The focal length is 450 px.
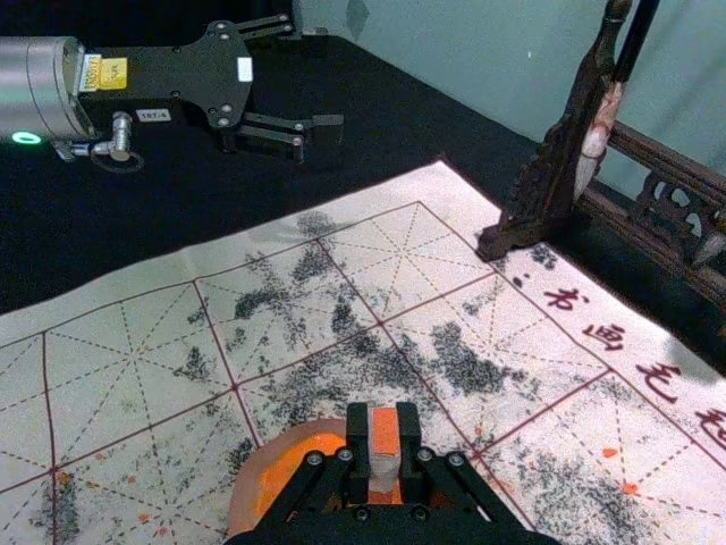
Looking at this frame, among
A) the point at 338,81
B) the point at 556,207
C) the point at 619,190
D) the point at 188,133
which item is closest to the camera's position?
the point at 556,207

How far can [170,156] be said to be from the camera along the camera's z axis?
0.44 metres

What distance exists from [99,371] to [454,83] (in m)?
0.46

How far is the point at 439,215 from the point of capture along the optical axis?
0.37m

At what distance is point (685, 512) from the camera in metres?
0.20

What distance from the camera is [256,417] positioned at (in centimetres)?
24.6

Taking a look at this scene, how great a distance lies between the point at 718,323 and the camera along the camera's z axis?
277mm

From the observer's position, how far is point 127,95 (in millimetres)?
247

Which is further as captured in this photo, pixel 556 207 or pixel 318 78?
pixel 318 78

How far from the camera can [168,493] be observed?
21.9 cm

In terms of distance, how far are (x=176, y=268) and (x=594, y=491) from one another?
0.973 feet

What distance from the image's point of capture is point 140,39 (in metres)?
0.73

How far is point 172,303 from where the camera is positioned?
306mm

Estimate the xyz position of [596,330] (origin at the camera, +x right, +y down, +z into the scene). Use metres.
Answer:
(0.149, 0.037, 0.280)

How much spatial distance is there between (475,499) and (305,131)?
8.02 inches

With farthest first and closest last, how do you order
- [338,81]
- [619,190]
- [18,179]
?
[338,81]
[18,179]
[619,190]

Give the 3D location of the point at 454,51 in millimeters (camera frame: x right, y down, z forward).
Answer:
(106, -249, 501)

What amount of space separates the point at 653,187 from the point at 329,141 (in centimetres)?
18.4

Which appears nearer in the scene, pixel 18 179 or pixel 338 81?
pixel 18 179

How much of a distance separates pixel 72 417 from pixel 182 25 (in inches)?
28.40

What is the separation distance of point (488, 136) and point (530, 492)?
0.35 meters

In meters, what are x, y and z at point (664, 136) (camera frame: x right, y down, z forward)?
(0.235, -0.105, 0.342)

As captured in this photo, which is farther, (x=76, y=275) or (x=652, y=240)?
(x=76, y=275)
